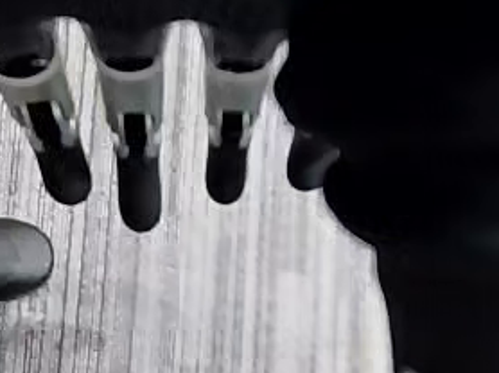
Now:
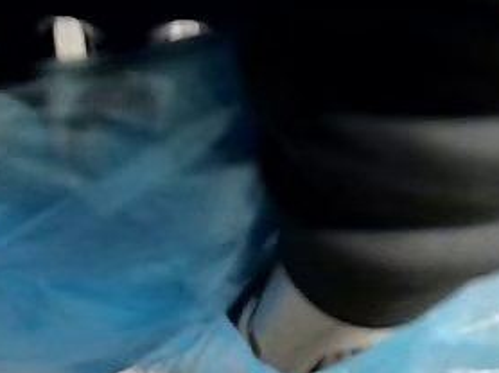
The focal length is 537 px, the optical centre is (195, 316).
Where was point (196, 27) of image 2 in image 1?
moved
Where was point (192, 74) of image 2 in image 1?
moved
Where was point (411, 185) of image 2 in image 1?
on the gripper
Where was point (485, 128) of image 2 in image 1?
moved
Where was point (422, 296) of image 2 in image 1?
on the gripper
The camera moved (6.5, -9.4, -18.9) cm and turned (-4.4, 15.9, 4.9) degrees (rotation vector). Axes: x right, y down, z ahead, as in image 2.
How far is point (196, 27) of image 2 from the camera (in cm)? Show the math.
Same point in image 1: it moved, so can't triangulate
Estimated depth ≈ 7.0 cm
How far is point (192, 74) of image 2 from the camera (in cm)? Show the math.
Same point in image 1: it moved, so can't triangulate
Estimated depth ≈ 7.6 cm
